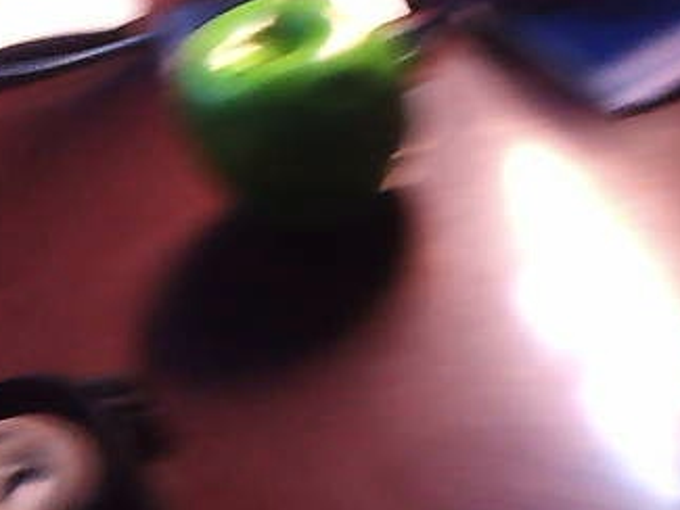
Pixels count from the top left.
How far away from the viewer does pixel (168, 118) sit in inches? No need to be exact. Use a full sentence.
The camera depth at pixel (168, 118) is 17 inches.
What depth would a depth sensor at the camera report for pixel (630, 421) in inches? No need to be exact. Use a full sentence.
Pixel (630, 421) is at a depth of 10 inches.
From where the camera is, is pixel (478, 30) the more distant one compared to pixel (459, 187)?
yes
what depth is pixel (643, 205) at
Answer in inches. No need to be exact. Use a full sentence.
Along the camera's viewing axis, pixel (643, 205) is 12 inches out.
